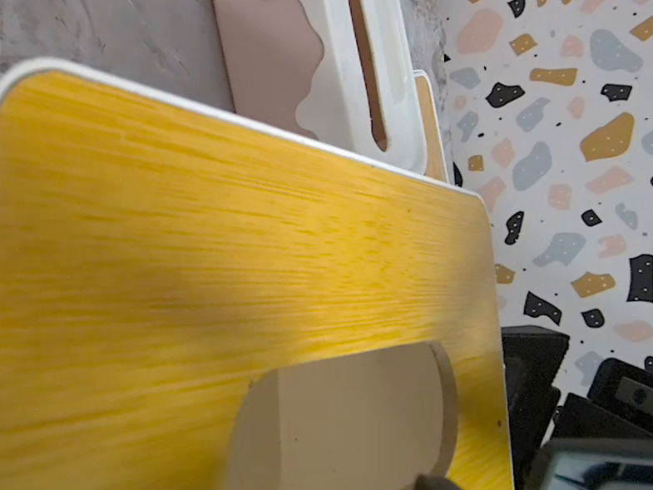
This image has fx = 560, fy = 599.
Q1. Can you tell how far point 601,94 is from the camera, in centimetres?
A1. 83.4 cm.

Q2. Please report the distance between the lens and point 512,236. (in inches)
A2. 34.7 in.

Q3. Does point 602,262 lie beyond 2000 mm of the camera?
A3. No.

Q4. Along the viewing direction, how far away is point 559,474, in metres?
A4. 0.171 m.

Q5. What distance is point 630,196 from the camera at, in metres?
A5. 0.822 m.

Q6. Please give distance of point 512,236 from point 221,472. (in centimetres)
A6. 82.2 cm.

